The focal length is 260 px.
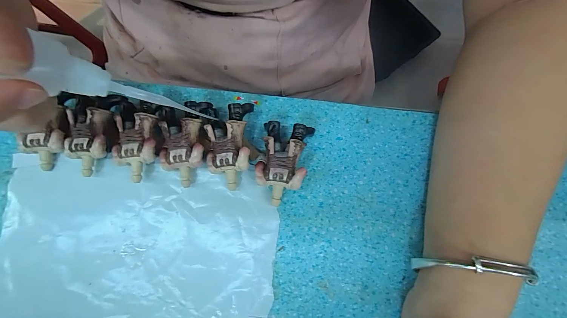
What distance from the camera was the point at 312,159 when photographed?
20.1cm

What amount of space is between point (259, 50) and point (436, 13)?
3.352 ft

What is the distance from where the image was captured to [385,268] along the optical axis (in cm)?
18.5

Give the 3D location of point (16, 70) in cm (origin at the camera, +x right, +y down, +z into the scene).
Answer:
(-9.5, -3.1, 9.2)

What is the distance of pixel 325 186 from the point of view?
0.195 metres

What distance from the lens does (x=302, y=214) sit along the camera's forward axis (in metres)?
0.191

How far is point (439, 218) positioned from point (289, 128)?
0.394 ft

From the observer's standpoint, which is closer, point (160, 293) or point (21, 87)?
point (21, 87)

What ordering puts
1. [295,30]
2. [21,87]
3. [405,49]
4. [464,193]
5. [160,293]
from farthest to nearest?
[405,49] > [295,30] > [160,293] > [464,193] > [21,87]

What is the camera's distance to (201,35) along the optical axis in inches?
11.57

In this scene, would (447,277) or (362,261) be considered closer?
(447,277)

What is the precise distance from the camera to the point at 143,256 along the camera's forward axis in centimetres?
18.5

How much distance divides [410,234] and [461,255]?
48 mm

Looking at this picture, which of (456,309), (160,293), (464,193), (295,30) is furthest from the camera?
(295,30)

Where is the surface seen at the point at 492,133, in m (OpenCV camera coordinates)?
(0.123, -0.015, 0.153)

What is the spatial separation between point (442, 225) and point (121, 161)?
0.217 m

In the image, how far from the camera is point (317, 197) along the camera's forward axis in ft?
0.634

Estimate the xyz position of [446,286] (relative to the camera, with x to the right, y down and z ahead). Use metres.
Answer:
(0.085, 0.067, 0.136)

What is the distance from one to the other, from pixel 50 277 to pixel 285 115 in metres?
0.203

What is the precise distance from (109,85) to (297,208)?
0.137m

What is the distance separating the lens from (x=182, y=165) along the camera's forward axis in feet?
0.610

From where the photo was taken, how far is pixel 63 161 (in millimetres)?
199

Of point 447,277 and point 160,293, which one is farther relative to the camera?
point 160,293
